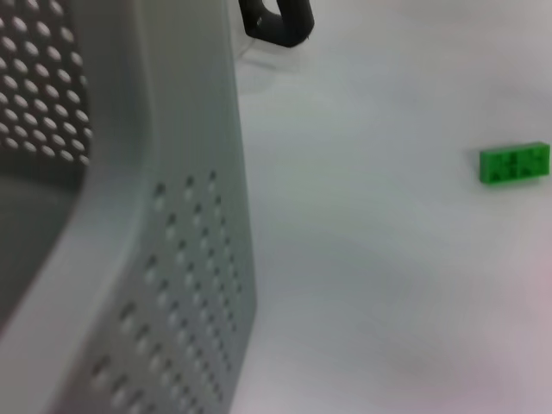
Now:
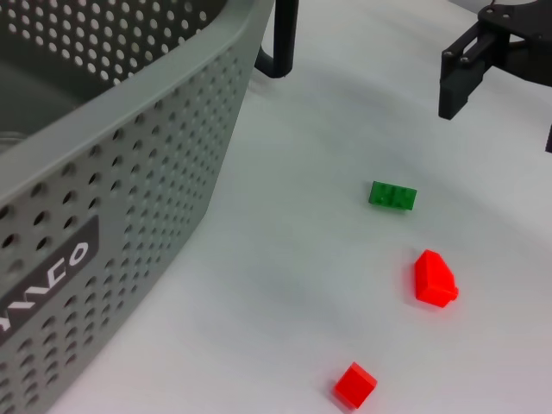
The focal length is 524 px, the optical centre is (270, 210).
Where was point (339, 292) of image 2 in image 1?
[484, 359]
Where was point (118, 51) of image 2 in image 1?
[63, 124]
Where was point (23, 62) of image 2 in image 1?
out of view
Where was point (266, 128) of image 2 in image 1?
[304, 121]
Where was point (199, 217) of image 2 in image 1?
[249, 328]
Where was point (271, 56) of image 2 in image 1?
[278, 14]
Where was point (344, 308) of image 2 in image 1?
[499, 384]
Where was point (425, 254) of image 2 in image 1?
out of view
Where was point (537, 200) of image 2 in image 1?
out of view
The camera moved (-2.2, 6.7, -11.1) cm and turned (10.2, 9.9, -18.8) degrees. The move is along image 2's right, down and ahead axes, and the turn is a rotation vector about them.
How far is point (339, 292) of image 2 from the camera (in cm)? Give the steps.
In image 1: (484, 359)
Lens distortion: small
Corrected for the turn = (484, 359) rotated by (-10.2, -9.9, 18.8) degrees = (323, 505)
Shift in y = 505 - 292 = 213 px
Pixels from centre = 505 - 210 = 295 px
Depth = (focal length * move down - pixels from centre * move ahead) / shift = (524 * 6.7 - 295 * (-11.1)) / 213 = (3510.8 - (-3274.5)) / 213 = 6785.3 / 213 = 31.9 cm
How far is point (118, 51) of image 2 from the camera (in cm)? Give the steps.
In image 1: (63, 124)
Lens distortion: small
Corrected for the turn = (63, 124) rotated by (-10.2, -9.9, 18.8) degrees = (-15, 133)
Shift in x = -15 - 118 = -133 px
Pixels from centre = -15 - 270 = -285 px
Depth = (focal length * move right - pixels from centre * move ahead) / shift = (524 * (-2.2) - (-285) * (-11.1)) / (-133) = (-1152.8 - 3163.5) / (-133) = -4316.3 / (-133) = 32.5 cm
